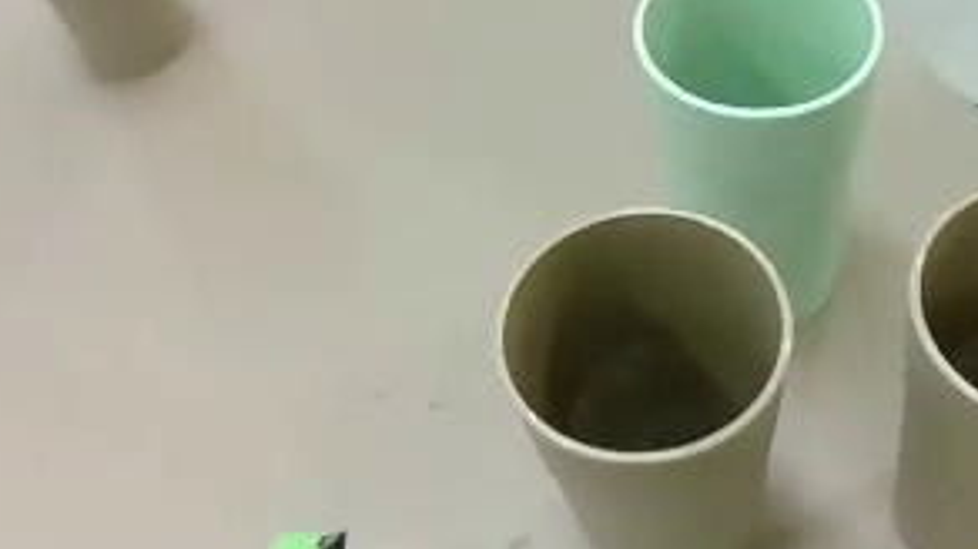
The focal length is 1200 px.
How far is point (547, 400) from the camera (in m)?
0.39
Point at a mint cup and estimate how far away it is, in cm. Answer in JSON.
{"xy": [758, 38], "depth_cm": 47.5}
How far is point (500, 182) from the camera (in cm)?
60.0
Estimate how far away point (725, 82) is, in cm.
48.5
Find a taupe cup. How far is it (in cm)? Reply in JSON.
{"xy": [644, 326], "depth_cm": 41.0}
